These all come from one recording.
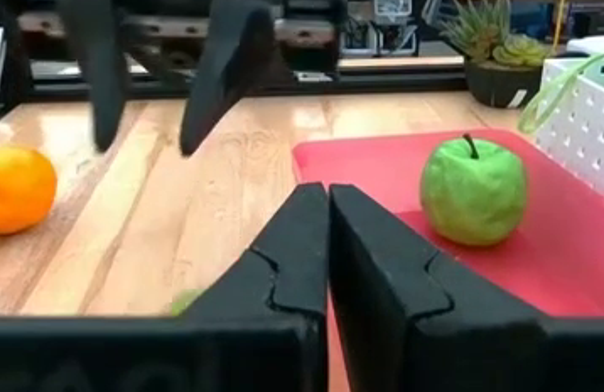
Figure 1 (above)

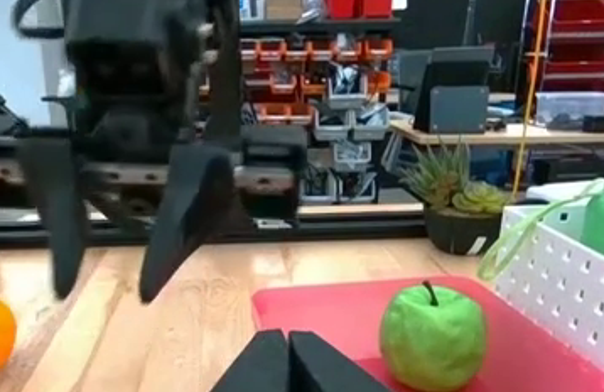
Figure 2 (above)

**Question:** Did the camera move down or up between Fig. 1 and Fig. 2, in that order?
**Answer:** up

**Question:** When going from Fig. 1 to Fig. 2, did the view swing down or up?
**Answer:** up

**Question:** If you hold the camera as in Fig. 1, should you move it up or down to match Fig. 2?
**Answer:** up

